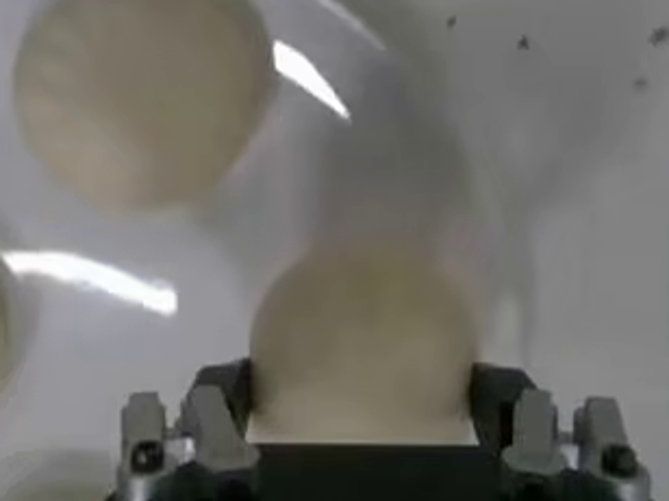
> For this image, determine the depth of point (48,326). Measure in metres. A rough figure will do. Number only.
0.29
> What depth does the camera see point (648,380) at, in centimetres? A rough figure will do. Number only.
33
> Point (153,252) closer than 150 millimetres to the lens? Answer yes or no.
no
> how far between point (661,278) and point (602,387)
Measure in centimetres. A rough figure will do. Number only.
6
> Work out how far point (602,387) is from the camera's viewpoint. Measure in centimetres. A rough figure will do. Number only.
32
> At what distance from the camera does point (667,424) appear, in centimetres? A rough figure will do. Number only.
33
